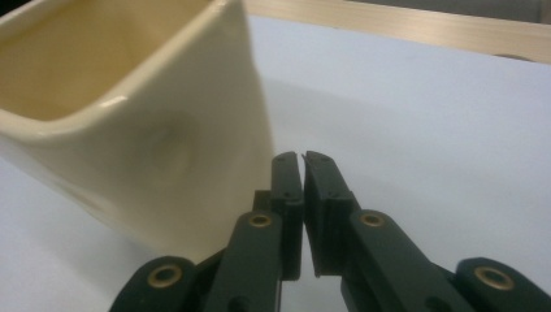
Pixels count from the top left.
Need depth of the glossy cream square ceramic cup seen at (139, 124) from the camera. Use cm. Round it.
Somewhere near 7 centimeters.

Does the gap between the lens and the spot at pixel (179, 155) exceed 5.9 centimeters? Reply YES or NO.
YES.

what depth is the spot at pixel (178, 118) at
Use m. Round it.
It's about 0.08 meters away.

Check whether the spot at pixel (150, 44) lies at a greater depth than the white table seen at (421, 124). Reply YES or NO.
NO.

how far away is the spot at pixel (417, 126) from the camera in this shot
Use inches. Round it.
7 inches or so.

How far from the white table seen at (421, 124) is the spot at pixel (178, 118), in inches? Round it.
Looks like 7 inches.

